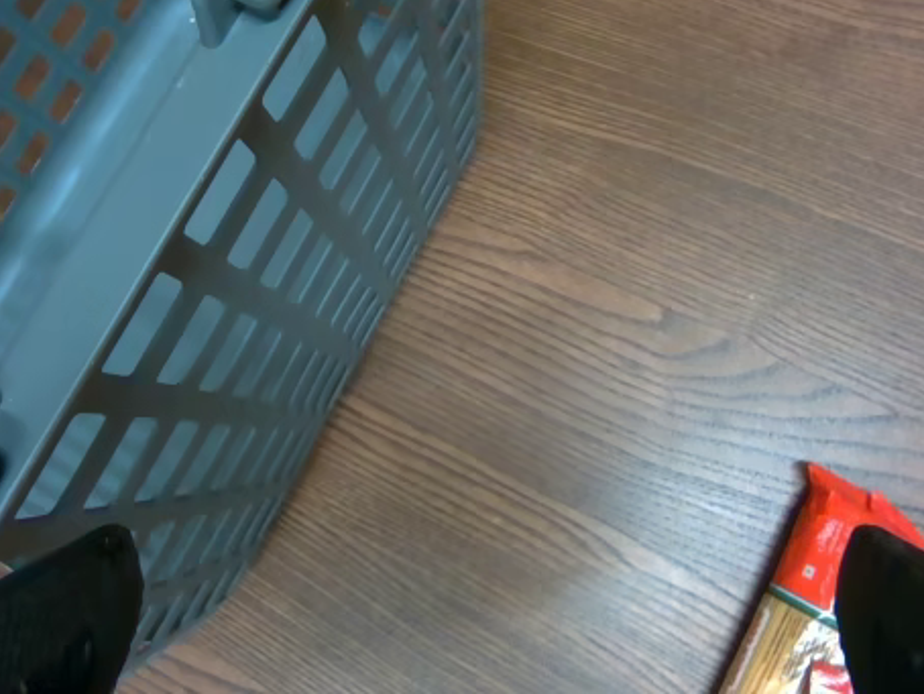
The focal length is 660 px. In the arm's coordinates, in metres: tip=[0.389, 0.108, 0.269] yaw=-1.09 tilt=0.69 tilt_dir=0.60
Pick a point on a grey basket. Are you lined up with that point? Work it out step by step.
Grey basket: pixel (143, 174)
Spot straight below the gripper: (524, 505)
Gap right in the picture ≈ -0.072 m
Gap up in the picture ≈ 0.074 m
Picture right, in the arm's axes = (cos(yaw), sin(yaw)) = (cos(-1.09), sin(-1.09)) = (0.462, -0.887)
Picture up, in the arm's axes = (-sin(yaw), cos(yaw)) = (0.887, 0.462)
Move = gap right × picture right + gap up × picture up = -0.072 × (0.462, -0.887) + 0.074 × (0.887, 0.462) = (0.032, 0.098) m
Goal = tip + move = (0.389, 0.108) + (0.032, 0.098) = (0.421, 0.206) m
Distance to move = √(0.032² + 0.098²) = 0.103 m
Lined up (within 0.02 m)? 0.103 ≥ 0.02, so no
